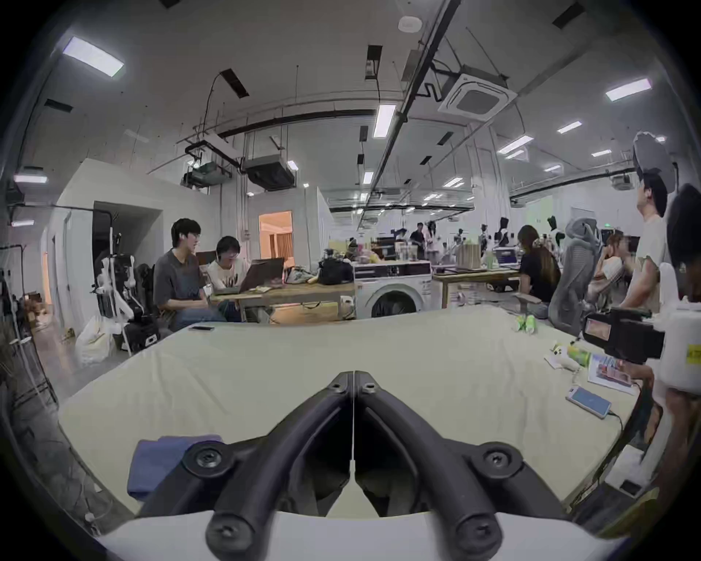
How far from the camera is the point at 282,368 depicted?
2.119 feet

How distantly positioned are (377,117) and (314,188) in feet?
11.347

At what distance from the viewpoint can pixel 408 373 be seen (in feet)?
1.916

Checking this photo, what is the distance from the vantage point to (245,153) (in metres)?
4.906

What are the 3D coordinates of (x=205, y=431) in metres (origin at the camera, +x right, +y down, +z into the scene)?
(-0.331, 0.344, 0.313)

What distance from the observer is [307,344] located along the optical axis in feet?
2.787

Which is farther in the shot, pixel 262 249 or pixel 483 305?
pixel 262 249

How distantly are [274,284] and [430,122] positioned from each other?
7.183 meters

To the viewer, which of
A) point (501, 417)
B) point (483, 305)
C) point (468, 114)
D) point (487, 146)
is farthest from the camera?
point (487, 146)

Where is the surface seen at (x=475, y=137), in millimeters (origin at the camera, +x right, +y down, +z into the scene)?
(4096, -4730, 4949)

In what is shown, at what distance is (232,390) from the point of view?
0.488 m

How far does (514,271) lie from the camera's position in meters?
1.428

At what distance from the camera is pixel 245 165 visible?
14.278ft

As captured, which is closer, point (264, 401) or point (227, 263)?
point (264, 401)

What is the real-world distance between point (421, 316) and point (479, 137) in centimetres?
729.8

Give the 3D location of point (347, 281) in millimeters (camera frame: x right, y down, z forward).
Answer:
(-21, 0, 1452)

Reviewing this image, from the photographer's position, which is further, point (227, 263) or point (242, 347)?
point (227, 263)

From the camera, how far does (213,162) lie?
3.995 meters

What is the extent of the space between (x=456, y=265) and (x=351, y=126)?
20.883 ft

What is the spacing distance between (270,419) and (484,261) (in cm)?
185.7

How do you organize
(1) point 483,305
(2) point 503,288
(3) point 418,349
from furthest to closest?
(2) point 503,288
(1) point 483,305
(3) point 418,349

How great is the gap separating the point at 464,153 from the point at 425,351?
310.90 inches

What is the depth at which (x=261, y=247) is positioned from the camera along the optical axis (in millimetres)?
6138
